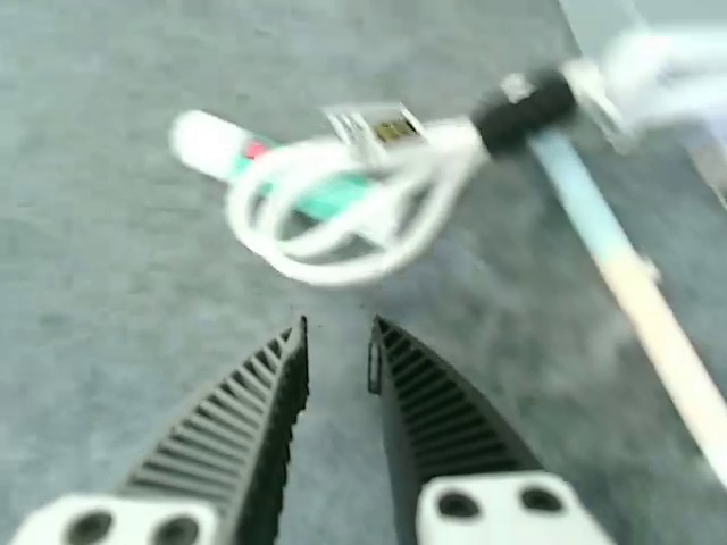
<question>Depth reading at the black-capped pen at pixel (613,266)?</question>
<answer>roughly 6 inches</answer>
<question>Checking: how far is the green-and-white tube at pixel (222,147) from the black-capped pen at pixel (613,266)?</question>
<answer>roughly 5 inches</answer>
<question>From where this photo was taken, how far away is the green-and-white tube at pixel (222,147)?</question>
<answer>roughly 7 inches</answer>
<question>distance from camera to point (623,131)?</question>
<answer>roughly 6 inches</answer>
<question>If I drew a straight line from point (450,337) to point (623,131), how long would it be?</question>
<answer>roughly 3 inches</answer>
